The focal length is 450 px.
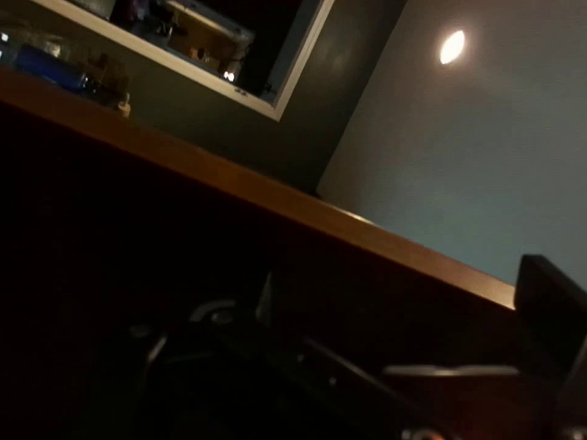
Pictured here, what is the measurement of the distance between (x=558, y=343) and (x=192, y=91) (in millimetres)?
2010

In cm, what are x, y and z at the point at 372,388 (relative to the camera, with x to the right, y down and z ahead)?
(1.4, 3.0, 8.0)

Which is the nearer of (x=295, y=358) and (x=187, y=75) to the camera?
(x=295, y=358)

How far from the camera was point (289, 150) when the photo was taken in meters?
2.19

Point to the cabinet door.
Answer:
(103, 236)

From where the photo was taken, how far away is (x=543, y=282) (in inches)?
5.49

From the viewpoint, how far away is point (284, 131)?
2153 mm

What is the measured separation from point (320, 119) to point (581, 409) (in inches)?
85.64

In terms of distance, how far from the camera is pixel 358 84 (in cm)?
216.7

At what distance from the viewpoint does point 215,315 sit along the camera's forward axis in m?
0.12

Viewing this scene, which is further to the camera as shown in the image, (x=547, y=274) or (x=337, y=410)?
(x=547, y=274)

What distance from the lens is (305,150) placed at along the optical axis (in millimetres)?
2217

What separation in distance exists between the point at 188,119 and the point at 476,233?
1.32m

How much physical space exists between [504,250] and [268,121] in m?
1.25

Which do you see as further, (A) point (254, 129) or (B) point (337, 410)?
(A) point (254, 129)

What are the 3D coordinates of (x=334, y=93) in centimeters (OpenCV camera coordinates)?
(19.6, -61.0, 215.0)

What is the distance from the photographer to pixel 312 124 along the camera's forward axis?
7.149ft

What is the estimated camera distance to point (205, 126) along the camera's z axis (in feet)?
6.71
